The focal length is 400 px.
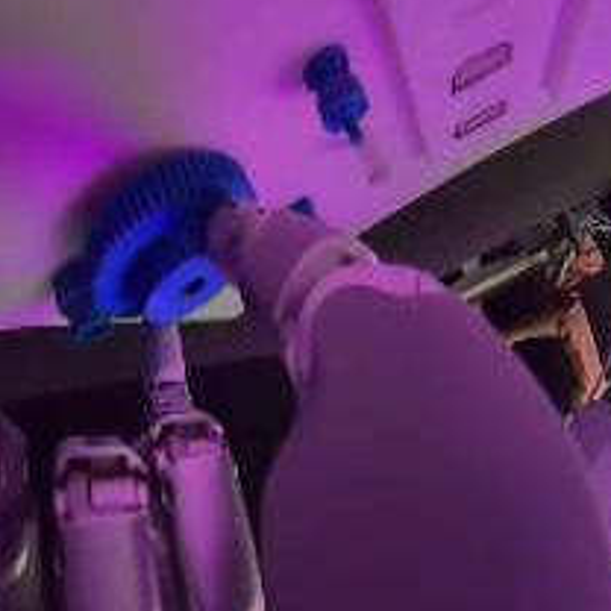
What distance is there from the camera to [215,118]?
0.110 m

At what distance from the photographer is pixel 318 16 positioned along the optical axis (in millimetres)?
93

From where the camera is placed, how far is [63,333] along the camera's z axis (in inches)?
7.12

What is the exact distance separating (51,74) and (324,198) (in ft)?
0.446

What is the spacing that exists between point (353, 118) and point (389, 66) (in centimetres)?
2.5

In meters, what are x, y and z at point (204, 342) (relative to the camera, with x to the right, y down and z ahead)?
(-0.090, 0.025, 0.347)

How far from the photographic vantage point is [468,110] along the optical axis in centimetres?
15.1

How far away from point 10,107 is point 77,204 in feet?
0.136

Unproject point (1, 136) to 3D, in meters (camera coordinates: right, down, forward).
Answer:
(-0.068, -0.034, 0.073)

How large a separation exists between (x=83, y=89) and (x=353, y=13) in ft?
0.221

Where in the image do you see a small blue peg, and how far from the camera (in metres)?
(336,86), 0.106 metres

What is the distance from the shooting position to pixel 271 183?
0.157 metres

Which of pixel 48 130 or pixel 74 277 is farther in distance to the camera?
pixel 74 277

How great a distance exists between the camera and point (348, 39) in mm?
104

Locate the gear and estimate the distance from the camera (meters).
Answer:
(160, 239), 0.126 meters

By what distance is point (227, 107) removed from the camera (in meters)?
0.109

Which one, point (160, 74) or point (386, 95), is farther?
point (386, 95)

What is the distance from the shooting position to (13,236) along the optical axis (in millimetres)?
101

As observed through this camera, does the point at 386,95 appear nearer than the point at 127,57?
No
